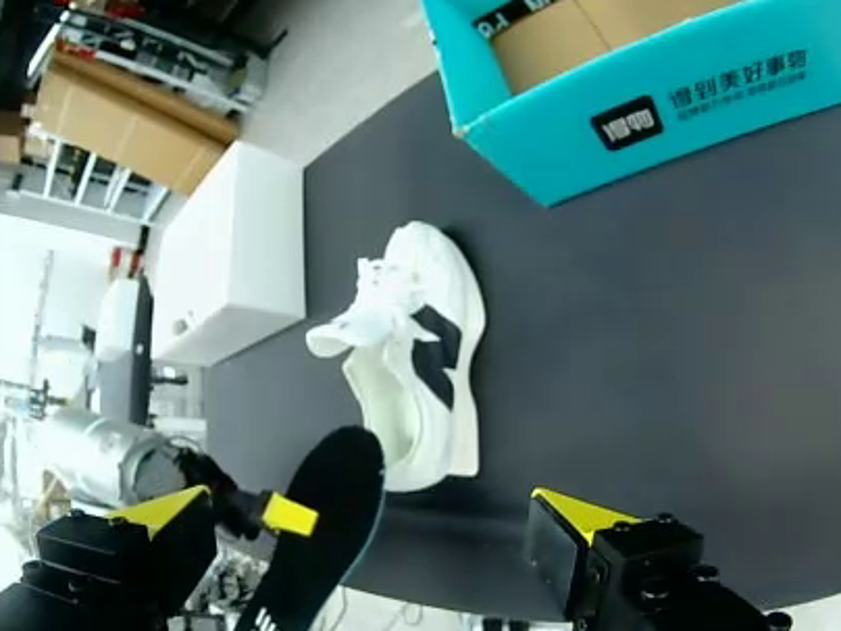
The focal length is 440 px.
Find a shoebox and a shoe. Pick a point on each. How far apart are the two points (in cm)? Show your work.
Shoebox: pixel (650, 15), depth: about 31.7 cm
Shoe: pixel (409, 330), depth: about 41.4 cm
Offset in the image plane: about 44.9 cm
Depth offset = 41.4 - 31.7 = 9.7 cm
Total distance = sqrt(offset in the image plane^2 + depth offset^2) = sqrt(44.9^2 + 9.7^2) = 45.9 cm
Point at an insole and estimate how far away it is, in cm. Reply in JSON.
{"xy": [340, 475], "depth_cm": 36.5}
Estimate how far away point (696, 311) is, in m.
0.297
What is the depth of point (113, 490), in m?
0.380
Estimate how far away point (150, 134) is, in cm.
298.6
